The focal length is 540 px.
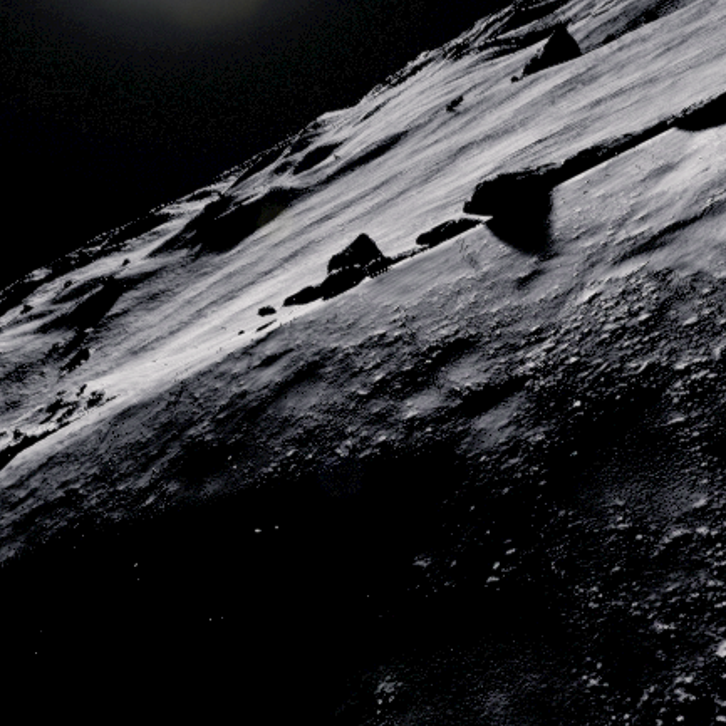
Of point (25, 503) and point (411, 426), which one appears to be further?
point (25, 503)

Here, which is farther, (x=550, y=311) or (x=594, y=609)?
(x=550, y=311)

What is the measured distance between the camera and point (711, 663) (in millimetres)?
2880

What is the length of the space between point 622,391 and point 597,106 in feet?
199

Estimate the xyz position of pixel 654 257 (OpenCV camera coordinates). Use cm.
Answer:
(268, -100, 529)

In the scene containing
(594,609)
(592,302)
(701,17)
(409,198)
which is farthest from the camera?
(701,17)

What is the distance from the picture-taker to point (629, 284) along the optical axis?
517 cm

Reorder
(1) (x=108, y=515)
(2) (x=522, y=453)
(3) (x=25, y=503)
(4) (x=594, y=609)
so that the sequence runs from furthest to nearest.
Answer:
(3) (x=25, y=503) > (1) (x=108, y=515) > (2) (x=522, y=453) > (4) (x=594, y=609)

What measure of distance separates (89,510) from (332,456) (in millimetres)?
4520

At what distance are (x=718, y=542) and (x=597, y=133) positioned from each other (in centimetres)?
4894

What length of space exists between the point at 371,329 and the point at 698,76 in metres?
51.9

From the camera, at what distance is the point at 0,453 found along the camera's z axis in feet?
54.3

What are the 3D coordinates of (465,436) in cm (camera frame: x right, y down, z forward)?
(87, 63, 487)

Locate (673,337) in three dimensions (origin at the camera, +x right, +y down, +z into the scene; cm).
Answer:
(231, -20, 433)

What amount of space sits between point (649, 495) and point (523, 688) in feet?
4.48

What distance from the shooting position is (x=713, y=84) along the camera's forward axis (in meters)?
40.8

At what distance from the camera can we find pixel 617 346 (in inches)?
181

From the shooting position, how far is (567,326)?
17.2ft

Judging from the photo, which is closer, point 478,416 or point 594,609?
point 594,609

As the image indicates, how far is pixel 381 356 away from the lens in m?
6.68

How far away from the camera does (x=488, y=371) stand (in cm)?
541

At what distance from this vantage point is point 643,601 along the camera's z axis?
323 centimetres

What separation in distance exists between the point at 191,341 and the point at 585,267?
4686 centimetres
